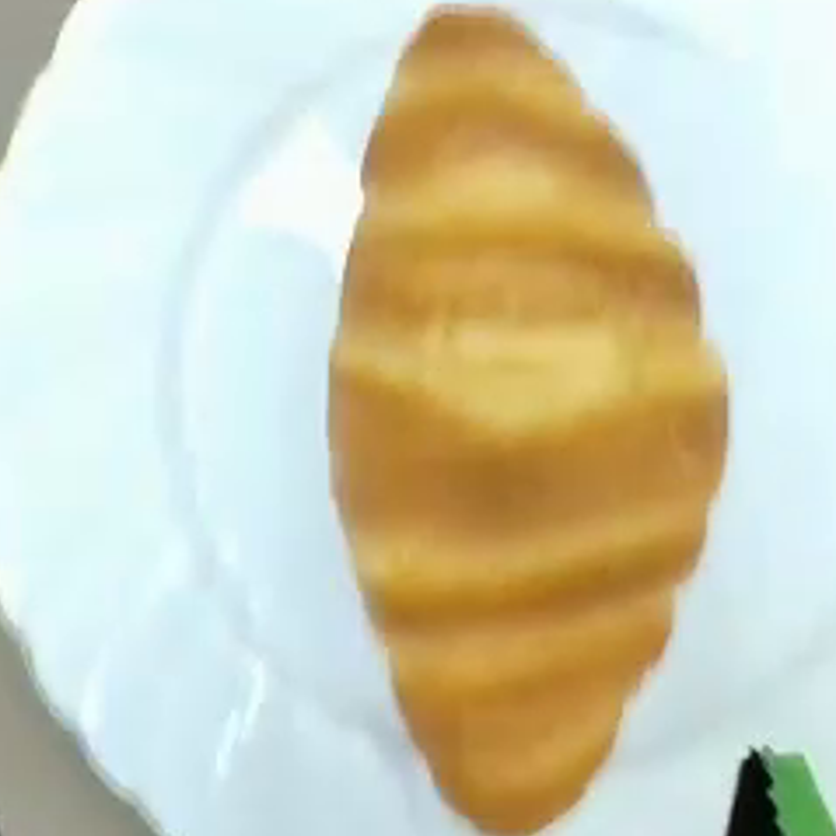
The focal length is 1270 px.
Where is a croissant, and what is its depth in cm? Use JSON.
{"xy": [526, 372], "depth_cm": 19.4}
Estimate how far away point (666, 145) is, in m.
0.225
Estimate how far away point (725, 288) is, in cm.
22.7
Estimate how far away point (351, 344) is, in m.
0.213
